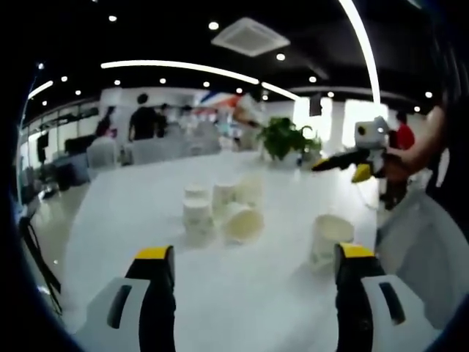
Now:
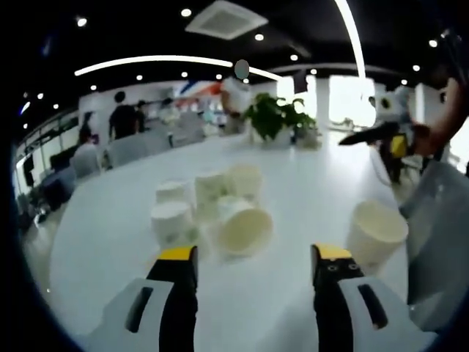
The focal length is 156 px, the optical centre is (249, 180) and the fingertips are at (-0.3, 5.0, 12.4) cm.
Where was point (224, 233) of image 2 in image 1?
[228, 225]
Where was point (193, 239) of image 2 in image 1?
[209, 225]
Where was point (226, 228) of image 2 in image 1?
[229, 222]
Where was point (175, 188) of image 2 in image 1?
[198, 191]
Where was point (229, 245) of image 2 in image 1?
[232, 234]
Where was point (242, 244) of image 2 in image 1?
[241, 235]
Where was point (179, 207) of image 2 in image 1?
[204, 202]
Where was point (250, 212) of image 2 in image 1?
[249, 212]
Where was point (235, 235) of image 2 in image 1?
[235, 228]
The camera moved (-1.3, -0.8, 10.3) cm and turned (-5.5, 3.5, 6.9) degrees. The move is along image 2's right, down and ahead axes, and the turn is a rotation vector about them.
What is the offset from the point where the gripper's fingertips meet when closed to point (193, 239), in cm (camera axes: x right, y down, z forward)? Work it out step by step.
Same point in image 1: (209, 225)
Lens distortion: too large to triangulate
Estimated depth ≈ 18.2 cm
Right of the camera ≈ -7.3 cm
Down from the camera ≈ 7.7 cm
From the fingertips = (right, down, depth) - fingertips = (-7.3, 7.7, 18.2) - (-0.3, 5.0, 12.4) = (-7.0, 2.7, 5.8) cm
Would the fingertips close on that exact spot? no
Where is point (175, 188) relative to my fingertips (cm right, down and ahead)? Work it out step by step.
Same point in image 1: (198, 191)
Lens distortion: too large to triangulate
Estimated depth ≈ 22.5 cm
Right of the camera ≈ -11.7 cm
Down from the camera ≈ 1.4 cm
From the fingertips = (right, down, depth) - fingertips = (-11.7, 1.4, 22.5) - (-0.3, 5.0, 12.4) = (-11.4, -3.6, 10.1) cm
Would the fingertips close on that exact spot? no
